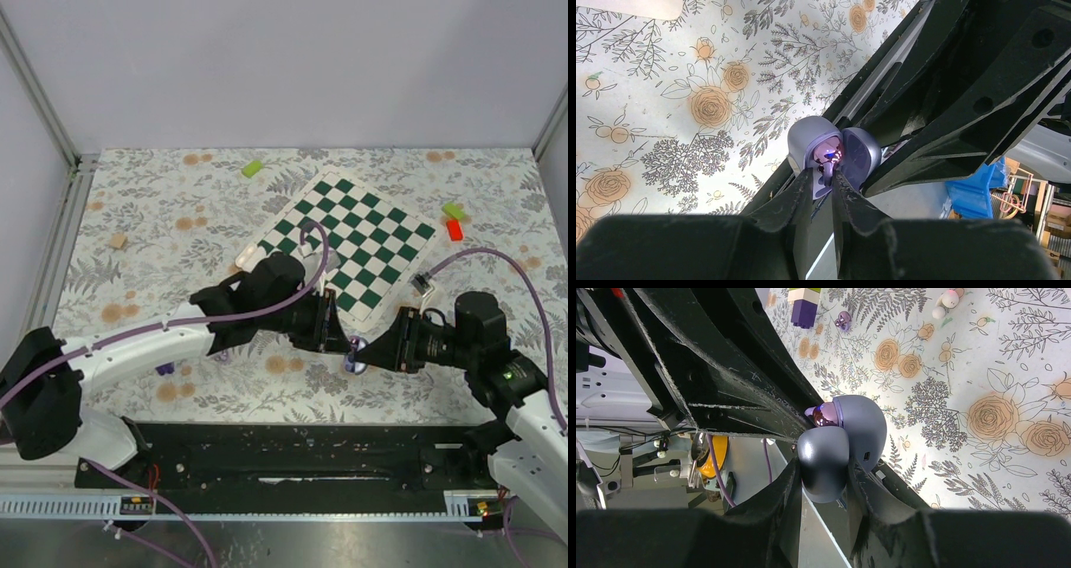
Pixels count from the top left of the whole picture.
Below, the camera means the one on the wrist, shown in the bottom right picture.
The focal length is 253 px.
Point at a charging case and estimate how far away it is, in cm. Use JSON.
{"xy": [861, 428], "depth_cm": 13.1}
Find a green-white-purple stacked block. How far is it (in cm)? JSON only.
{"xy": [805, 302], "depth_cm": 43.9}
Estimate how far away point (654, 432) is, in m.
0.773
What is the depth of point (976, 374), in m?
0.231
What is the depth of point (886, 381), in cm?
31.9
